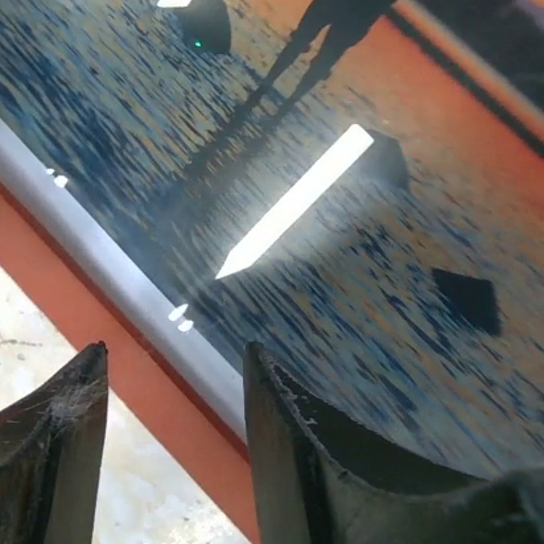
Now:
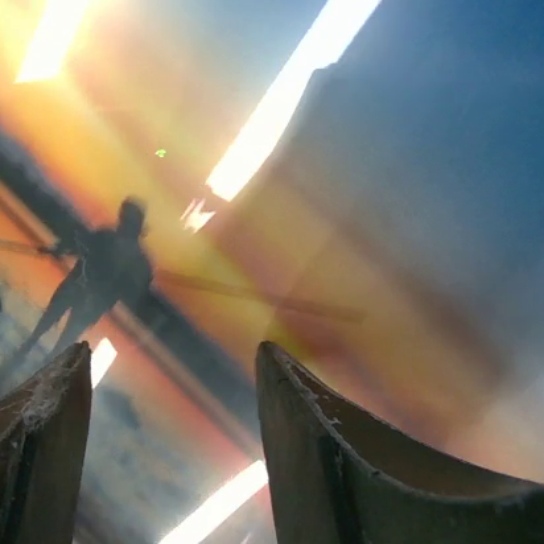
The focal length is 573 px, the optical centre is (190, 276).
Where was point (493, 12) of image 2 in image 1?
out of view
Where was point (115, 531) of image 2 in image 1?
hidden
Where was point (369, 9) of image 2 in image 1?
out of view
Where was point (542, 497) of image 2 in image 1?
on the gripper
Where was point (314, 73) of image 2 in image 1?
out of view
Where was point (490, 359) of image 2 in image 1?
out of view
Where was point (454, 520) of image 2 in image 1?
on the gripper
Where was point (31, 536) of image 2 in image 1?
on the gripper
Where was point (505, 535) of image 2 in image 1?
on the gripper
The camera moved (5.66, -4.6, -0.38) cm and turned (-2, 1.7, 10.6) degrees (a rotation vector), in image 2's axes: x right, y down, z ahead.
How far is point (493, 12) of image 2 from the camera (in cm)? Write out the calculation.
Match in image 1: out of view, so can't triangulate
Depth ~ 10.1 cm
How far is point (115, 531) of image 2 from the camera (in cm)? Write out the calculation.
Match in image 1: hidden, so can't triangulate
Depth ~ 20.8 cm
